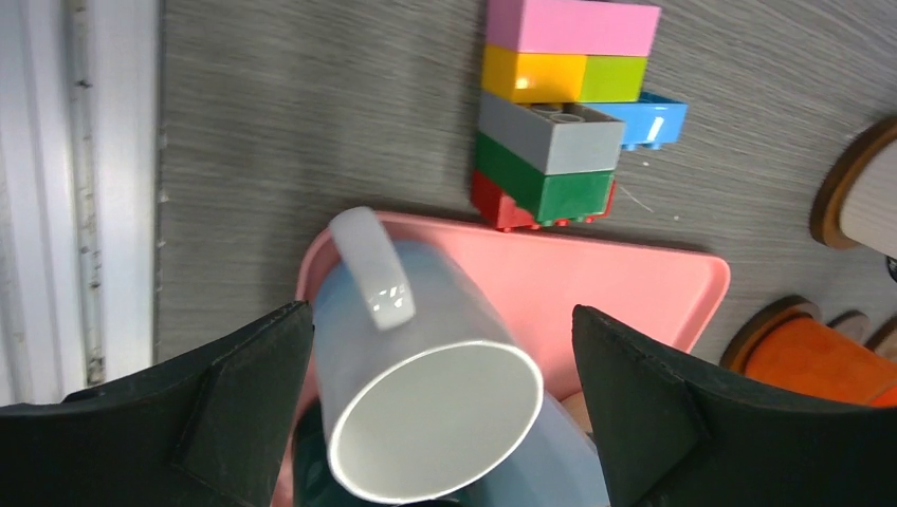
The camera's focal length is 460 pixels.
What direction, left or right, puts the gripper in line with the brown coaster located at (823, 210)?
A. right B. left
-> A. right
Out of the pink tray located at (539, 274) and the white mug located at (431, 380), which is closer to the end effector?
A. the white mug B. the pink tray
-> A. the white mug
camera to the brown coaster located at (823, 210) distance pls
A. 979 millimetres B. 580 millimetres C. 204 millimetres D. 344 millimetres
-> D. 344 millimetres
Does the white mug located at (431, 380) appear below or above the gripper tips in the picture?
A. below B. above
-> A. below
